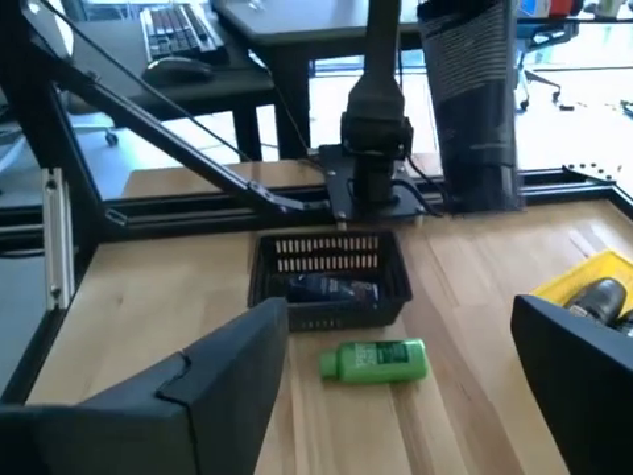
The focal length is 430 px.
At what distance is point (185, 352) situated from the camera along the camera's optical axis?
0.076 meters

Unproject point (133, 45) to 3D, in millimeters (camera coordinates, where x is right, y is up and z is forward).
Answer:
(-401, 426, 993)

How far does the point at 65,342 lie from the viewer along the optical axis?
44.5cm

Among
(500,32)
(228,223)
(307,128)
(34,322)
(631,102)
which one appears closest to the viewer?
(500,32)

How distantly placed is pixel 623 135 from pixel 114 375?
3270mm

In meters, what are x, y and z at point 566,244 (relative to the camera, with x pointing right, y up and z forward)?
(0.329, -0.010, 0.524)

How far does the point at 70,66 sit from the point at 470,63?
416 millimetres

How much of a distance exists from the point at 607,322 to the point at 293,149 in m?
0.728

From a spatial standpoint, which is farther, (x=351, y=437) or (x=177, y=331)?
(x=177, y=331)

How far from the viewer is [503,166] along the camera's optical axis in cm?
16.5

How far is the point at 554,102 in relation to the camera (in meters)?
3.076

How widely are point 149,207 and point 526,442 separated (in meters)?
0.522

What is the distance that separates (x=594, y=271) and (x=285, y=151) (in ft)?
2.303

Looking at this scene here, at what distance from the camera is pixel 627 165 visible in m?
2.333

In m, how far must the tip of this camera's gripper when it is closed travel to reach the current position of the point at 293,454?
0.285

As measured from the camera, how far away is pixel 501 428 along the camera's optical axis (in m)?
0.345

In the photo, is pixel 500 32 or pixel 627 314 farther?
pixel 627 314

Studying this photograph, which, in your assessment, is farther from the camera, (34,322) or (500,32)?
(34,322)

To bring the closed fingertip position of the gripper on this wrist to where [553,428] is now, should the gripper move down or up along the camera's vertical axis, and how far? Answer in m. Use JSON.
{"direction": "down", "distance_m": 0.022}

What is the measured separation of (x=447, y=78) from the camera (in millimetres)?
176

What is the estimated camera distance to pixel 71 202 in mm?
525

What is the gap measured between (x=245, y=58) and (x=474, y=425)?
82.7 cm

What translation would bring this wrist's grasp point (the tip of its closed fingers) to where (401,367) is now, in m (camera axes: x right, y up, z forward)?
(0.053, -0.098, 0.269)

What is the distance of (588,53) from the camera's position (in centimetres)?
333.3

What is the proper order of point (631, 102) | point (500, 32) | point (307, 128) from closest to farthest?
1. point (500, 32)
2. point (307, 128)
3. point (631, 102)

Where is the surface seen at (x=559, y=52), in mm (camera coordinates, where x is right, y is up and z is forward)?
(2039, 1559, 3327)

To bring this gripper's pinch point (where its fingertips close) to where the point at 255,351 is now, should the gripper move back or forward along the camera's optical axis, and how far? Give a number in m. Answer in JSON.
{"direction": "back", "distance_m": 0.023}
